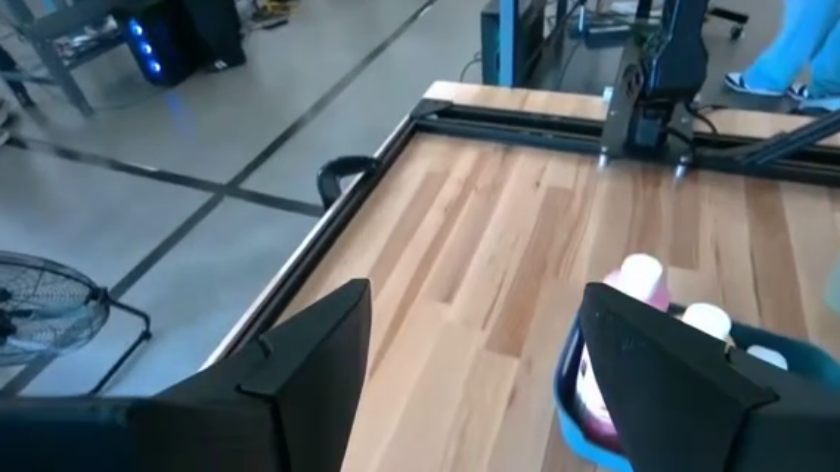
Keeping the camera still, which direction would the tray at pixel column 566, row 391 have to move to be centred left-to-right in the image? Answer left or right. left
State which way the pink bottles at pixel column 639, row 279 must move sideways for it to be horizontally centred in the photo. left
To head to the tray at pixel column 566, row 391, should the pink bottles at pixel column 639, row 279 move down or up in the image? down
